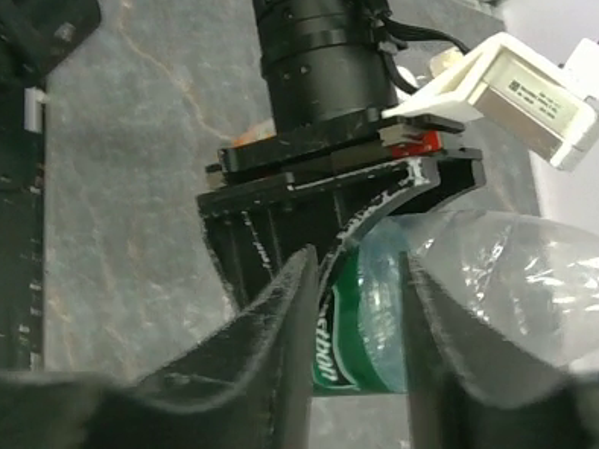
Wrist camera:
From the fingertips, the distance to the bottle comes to 8 cm.
